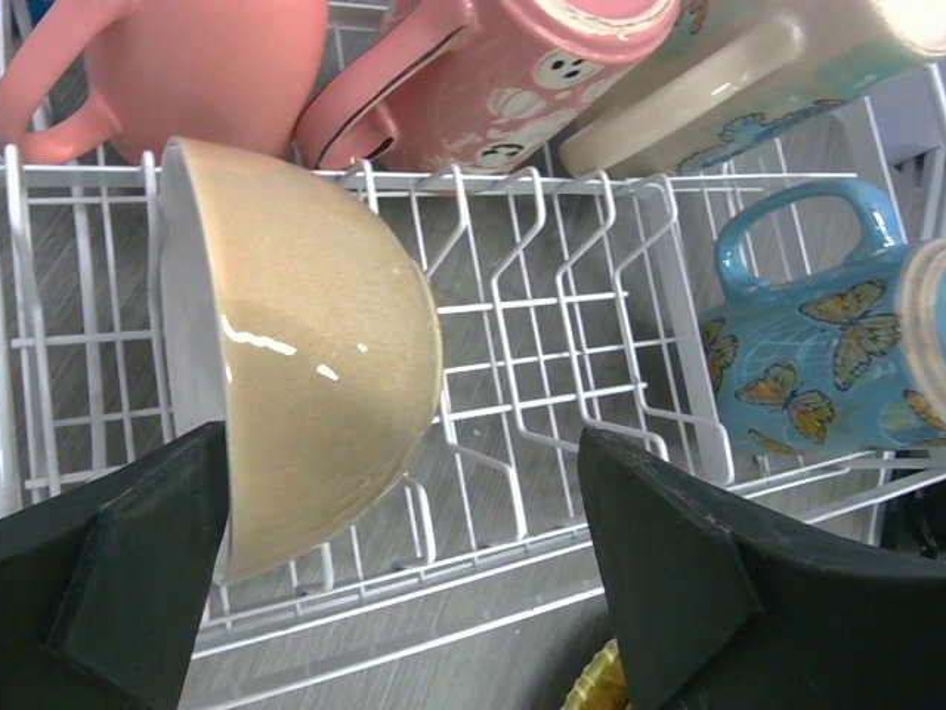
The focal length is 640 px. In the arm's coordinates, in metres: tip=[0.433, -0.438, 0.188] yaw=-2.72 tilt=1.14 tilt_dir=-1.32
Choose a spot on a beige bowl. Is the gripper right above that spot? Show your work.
Beige bowl: at (299, 311)
Spot straight below the gripper: (397, 437)
Error right in the image ≈ -0.027 m
Error up in the image ≈ 0.022 m
Image right, in the arm's axes = (cos(yaw), sin(yaw)) = (cos(-2.72), sin(-2.72)) = (-0.912, -0.409)
Image up, in the arm's axes = (-sin(yaw), cos(yaw)) = (0.409, -0.912)
Move = error right × image right + error up × image up = -0.027 × (-0.912, -0.409) + 0.022 × (0.409, -0.912) = (0.034, -0.009) m
Target = tip + move = (0.433, -0.438) + (0.034, -0.009) = (0.467, -0.447) m
Distance to move = √(0.034² + (-0.009)²) = 0.035 m
Lined up (within 0.02 m)? 0.035 ≥ 0.02, so no
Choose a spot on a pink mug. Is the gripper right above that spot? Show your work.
Pink mug: at (200, 65)
Spot straight below the gripper: (397, 437)
Error right in the image ≈ -0.052 m
Error up in the image ≈ 0.110 m
Image right, in the arm's axes = (cos(yaw), sin(yaw)) = (cos(-2.72), sin(-2.72)) = (-0.912, -0.409)
Image up, in the arm's axes = (-sin(yaw), cos(yaw)) = (0.409, -0.912)
Move = error right × image right + error up × image up = -0.052 × (-0.912, -0.409) + 0.110 × (0.409, -0.912) = (0.092, -0.079) m
Target = tip + move = (0.433, -0.438) + (0.092, -0.079) = (0.525, -0.517) m
Distance to move = √(0.092² + (-0.079)²) = 0.121 m
Lined up (within 0.02 m)? 0.121 ≥ 0.02, so no
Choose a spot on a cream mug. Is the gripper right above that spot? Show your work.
Cream mug: at (761, 62)
Spot straight below the gripper: (397, 437)
Error right in the image ≈ 0.147 m
Error up in the image ≈ 0.148 m
Image right, in the arm's axes = (cos(yaw), sin(yaw)) = (cos(-2.72), sin(-2.72)) = (-0.912, -0.409)
Image up, in the arm's axes = (-sin(yaw), cos(yaw)) = (0.409, -0.912)
Move = error right × image right + error up × image up = 0.147 × (-0.912, -0.409) + 0.148 × (0.409, -0.912) = (-0.074, -0.195) m
Target = tip + move = (0.433, -0.438) + (-0.074, -0.195) = (0.359, -0.633) m
Distance to move = √((-0.074)² + (-0.195)²) = 0.209 m
Lined up (within 0.02 m)? 0.209 ≥ 0.02, so no
